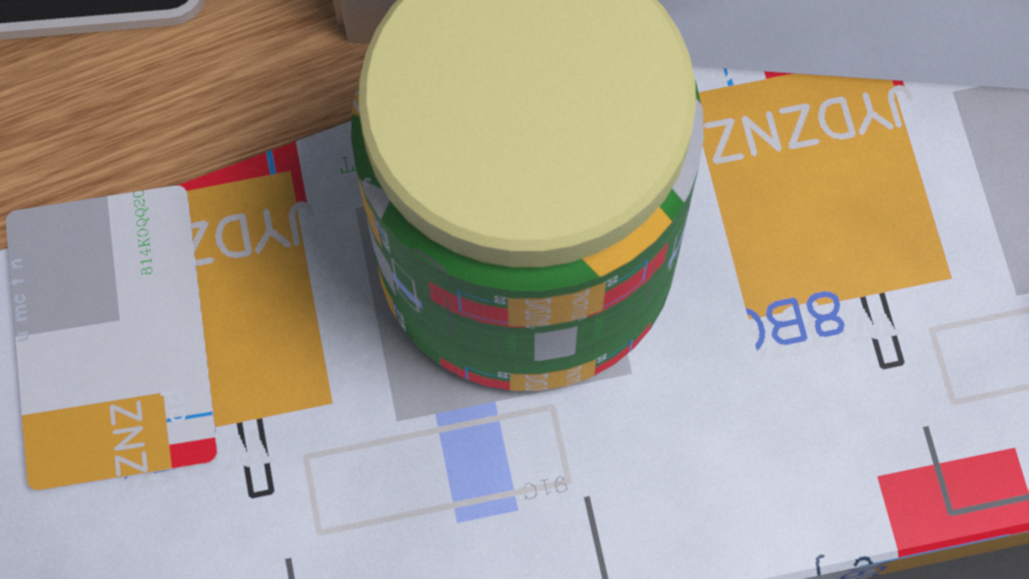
Prompt: The spot at 372,257 closer than 30 centimeters to the lens? Yes or no?
Response: no

Prompt: How far does the jar at 526,179 sit from the spot at 159,391?
Response: 15.5 centimeters

Prompt: The spot at 565,378 and the jar at 526,179: which one is nearer to the camera?
Response: the jar at 526,179

Prompt: Is the spot at 641,16 nearer to the point the photo was taken from than the card at 109,338? Yes or no?
Response: yes

Prompt: For this image, determine the depth of the spot at 159,391.
Response: 53.0 centimeters

Prompt: In this picture, how far from the camera is the spot at 676,155?
Response: 43.3 centimeters

Prompt: Less than 30 centimeters from the camera: is that where the spot at 597,285 is? Yes or no?
Response: no

Prompt: For this image, determine the depth of the spot at 706,164.
Response: 55.5 centimeters

